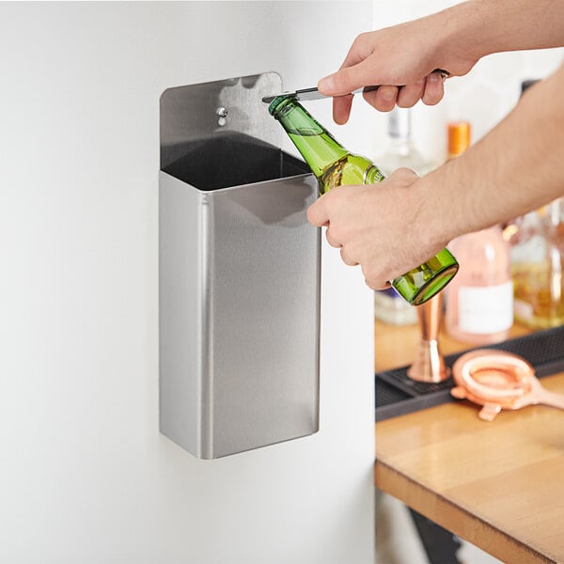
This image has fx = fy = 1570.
### how long is the thing, the green glass beer bottle near column 354, row 172
(1) 0.4 ft (2) 3.0 ft (3) 0.7 ft (4) 1.5 ft
3

### how long is the thing, the wall-mounted cap catcher box
(1) 1.1 ft (2) 2.2 ft
1

### How broad is the green glass beer bottle near column 354, row 172?
(1) 0.2 ft (2) 0.1 ft
1

### What's the minimum gripper opening that fits around the wall-mounted cap catcher box?
(1) 0.3 ft (2) 0.5 ft (3) 0.8 ft
2

### What's the overall length of the blurred bottle in background near column 478, row 274?
(1) 0.6 ft (2) 0.9 ft
2

### From where this photo was taken, how far away is the wall-mounted cap catcher box?
(1) 4.6 ft (2) 2.3 ft (3) 3.3 ft
1

### Would the blurred bottle in background near column 478, row 274 make it through a 0.4 ft-wide passage?
(1) Yes (2) No
1

### the blurred bottle in background near column 478, row 274 vs the green glass beer bottle near column 354, row 172, which is further away
(1) the green glass beer bottle (2) the blurred bottle in background
2

